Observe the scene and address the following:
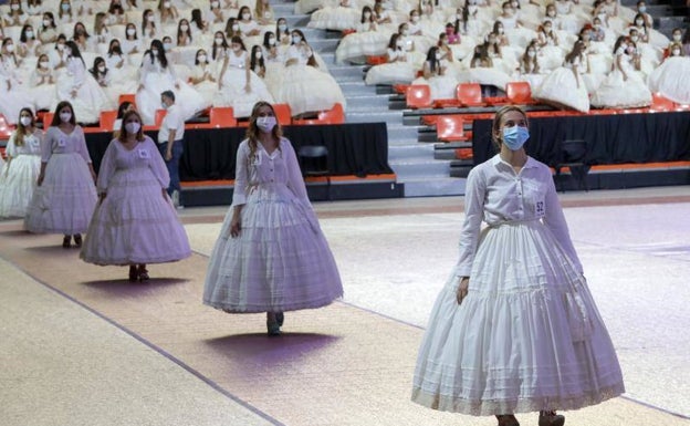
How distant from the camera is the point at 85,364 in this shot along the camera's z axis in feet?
29.1

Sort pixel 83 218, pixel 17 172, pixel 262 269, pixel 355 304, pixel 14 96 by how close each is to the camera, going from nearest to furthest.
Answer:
pixel 262 269, pixel 355 304, pixel 83 218, pixel 17 172, pixel 14 96

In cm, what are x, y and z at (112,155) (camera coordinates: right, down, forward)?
(-228, -56, 1338)

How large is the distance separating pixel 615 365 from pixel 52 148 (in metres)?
12.1

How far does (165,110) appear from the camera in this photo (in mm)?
24062

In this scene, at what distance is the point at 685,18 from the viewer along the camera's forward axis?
3200 centimetres

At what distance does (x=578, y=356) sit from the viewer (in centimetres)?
618

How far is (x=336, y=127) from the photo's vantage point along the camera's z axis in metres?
23.8

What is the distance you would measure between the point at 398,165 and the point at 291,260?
592 inches

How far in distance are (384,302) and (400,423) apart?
15.0 ft

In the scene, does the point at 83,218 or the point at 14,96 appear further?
the point at 14,96

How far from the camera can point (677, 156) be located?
25.2 m

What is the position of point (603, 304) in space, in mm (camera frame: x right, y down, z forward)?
(2061, 733, 10906)

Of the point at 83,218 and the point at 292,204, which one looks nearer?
the point at 292,204

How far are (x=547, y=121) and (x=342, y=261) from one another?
10512 millimetres

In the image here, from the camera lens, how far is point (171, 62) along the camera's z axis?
1018 inches

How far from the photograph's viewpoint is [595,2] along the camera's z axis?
30797 mm

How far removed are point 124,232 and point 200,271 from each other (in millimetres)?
1126

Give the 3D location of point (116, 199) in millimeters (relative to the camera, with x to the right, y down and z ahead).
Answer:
(-2240, -130, 13406)

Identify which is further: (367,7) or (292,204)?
(367,7)

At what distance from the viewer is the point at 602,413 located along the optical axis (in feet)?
23.2

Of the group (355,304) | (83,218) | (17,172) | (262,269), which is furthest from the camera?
(17,172)

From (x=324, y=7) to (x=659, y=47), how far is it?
7.40 m
